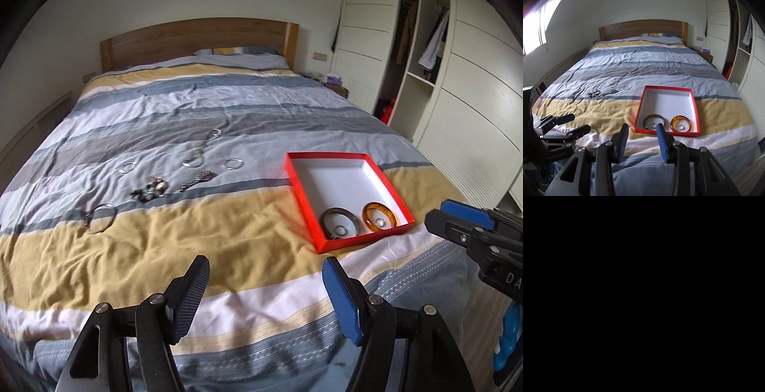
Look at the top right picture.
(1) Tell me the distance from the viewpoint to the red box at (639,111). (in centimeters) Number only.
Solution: 31.9
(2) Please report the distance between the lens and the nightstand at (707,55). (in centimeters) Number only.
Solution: 130.6
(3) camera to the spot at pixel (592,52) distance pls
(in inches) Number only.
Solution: 47.4
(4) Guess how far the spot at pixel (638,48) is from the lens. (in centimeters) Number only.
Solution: 108.6
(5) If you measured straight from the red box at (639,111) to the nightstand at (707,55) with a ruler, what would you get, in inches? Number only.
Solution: 72.5
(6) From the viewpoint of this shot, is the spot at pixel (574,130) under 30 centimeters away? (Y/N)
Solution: Y
